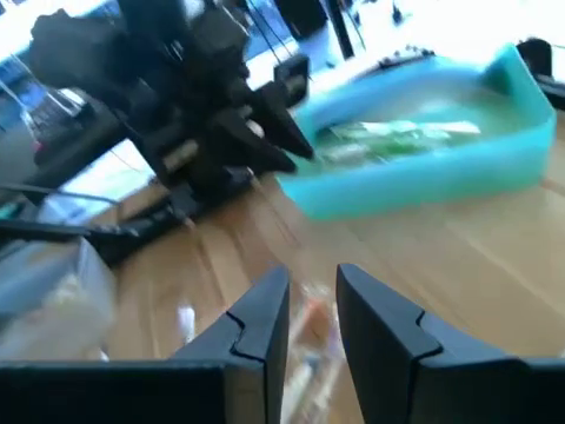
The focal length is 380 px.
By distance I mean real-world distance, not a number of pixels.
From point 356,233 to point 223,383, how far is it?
14.58 inches

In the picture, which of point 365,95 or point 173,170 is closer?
point 173,170

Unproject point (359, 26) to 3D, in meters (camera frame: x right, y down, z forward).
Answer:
(0.635, -1.526, 3.122)

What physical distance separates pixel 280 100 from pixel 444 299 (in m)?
0.218

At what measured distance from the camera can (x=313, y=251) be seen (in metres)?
0.402

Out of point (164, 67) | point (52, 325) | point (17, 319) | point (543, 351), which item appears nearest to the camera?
point (543, 351)

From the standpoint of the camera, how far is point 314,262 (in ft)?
1.281

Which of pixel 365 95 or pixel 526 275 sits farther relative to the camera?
pixel 365 95

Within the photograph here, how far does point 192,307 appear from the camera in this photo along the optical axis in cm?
41.5

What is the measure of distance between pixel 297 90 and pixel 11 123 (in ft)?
11.304

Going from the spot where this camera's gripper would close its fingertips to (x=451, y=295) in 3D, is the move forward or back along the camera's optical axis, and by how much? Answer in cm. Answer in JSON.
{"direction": "forward", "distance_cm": 19.7}

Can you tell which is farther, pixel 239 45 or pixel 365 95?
pixel 365 95

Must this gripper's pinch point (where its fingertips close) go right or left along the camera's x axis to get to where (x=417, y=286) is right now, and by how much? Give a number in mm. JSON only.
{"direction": "right", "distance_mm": 104}

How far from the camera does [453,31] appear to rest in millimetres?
2444

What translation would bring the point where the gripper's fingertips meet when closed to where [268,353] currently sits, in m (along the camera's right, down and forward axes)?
(-0.013, 0.005, -0.047)

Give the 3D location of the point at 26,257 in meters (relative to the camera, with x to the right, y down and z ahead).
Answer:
(-0.436, 0.077, 0.644)

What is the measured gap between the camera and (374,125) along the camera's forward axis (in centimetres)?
48.4

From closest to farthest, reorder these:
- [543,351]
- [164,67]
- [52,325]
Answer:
1. [543,351]
2. [164,67]
3. [52,325]

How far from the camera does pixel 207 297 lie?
41.7 centimetres

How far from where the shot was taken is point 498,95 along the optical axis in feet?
1.484

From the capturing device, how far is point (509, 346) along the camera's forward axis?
0.262 metres

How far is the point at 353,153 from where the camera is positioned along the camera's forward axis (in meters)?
0.469

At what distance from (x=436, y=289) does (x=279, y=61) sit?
0.832ft

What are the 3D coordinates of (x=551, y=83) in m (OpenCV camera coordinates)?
(0.294, -0.141, 0.413)

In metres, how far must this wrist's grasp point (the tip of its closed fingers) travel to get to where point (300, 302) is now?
0.260

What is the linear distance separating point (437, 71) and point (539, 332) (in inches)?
13.40

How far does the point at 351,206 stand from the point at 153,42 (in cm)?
24.5
